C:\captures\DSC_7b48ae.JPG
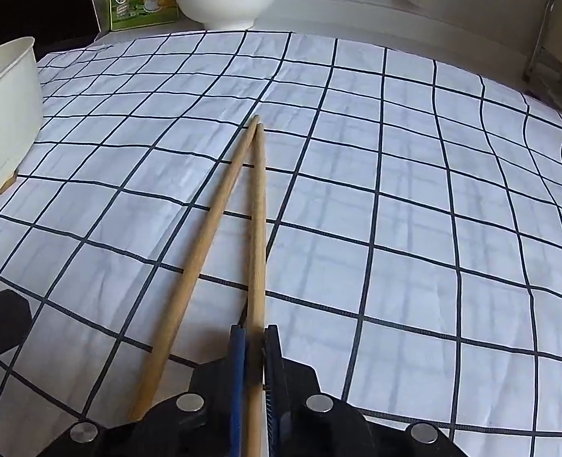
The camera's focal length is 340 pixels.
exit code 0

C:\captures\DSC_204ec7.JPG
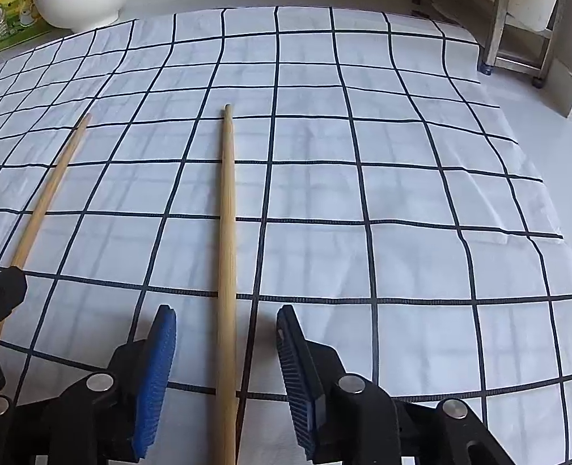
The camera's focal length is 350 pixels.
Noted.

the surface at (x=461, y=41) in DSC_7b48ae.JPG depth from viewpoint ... 37.6 centimetres
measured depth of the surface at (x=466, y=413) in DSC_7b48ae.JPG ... 10.5 centimetres
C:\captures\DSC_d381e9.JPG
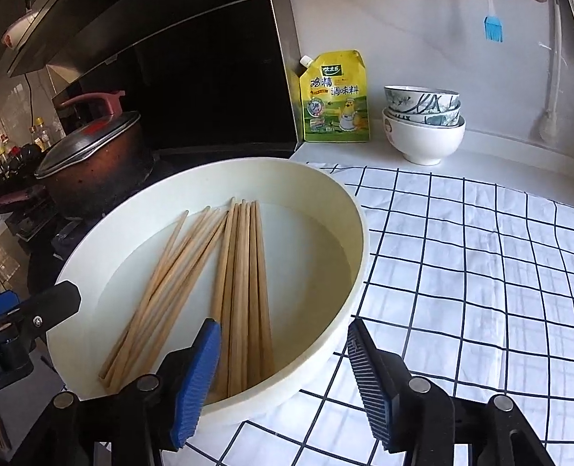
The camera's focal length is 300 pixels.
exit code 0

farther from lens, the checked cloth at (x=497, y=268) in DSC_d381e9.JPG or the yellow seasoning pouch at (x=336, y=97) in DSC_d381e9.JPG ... The yellow seasoning pouch
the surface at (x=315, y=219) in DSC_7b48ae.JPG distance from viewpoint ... 16.7 centimetres
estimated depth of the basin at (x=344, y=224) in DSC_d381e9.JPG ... 25.7 centimetres
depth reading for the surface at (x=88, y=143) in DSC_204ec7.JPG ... 19.3 centimetres
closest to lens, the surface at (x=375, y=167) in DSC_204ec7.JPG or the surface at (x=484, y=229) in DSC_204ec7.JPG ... The surface at (x=484, y=229) in DSC_204ec7.JPG
